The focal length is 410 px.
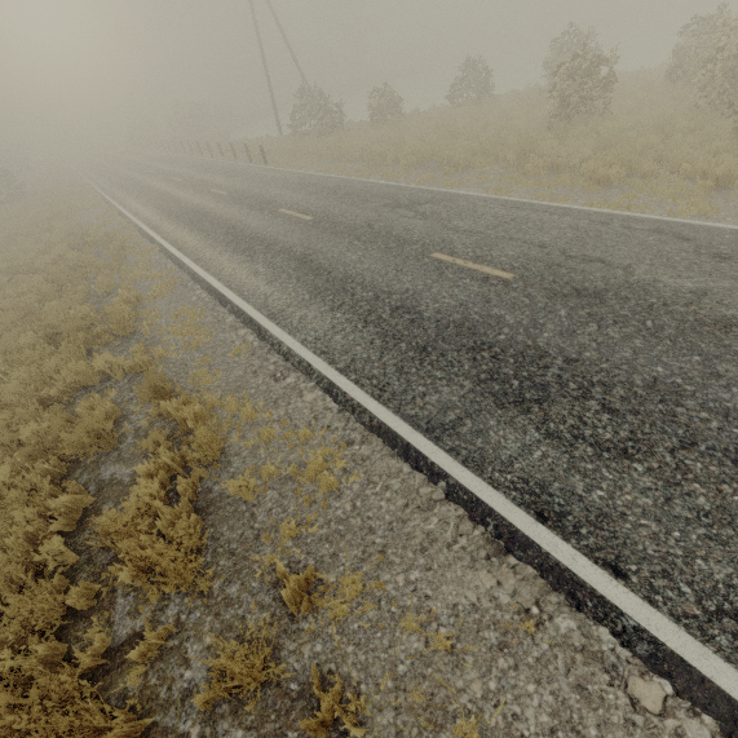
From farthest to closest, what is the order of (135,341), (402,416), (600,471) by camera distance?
(135,341)
(402,416)
(600,471)

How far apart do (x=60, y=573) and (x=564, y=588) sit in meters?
5.45

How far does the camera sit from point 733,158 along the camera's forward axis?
32.2 ft

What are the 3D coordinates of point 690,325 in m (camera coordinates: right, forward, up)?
(4.16, 5.45, 0.57)

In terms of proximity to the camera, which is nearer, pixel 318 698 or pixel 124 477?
pixel 318 698

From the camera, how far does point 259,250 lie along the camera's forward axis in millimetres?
11190

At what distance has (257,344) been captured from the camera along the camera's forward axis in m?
7.66

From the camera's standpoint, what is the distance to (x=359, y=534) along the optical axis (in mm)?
4283

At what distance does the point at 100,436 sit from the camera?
6018 mm

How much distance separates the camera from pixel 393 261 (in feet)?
28.9

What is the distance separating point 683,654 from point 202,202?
63.3ft

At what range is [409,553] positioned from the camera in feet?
13.2

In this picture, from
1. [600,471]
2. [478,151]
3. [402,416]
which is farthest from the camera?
[478,151]

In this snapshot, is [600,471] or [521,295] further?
[521,295]

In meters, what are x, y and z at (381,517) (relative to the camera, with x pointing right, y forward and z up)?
(0.13, 4.39, -1.58)

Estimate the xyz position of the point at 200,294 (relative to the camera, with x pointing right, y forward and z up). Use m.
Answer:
(-4.15, 10.13, 1.84)

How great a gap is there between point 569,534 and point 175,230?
15.5 m

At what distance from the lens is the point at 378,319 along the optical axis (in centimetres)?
715

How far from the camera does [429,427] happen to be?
5048 millimetres

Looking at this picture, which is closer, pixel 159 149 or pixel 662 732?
pixel 662 732
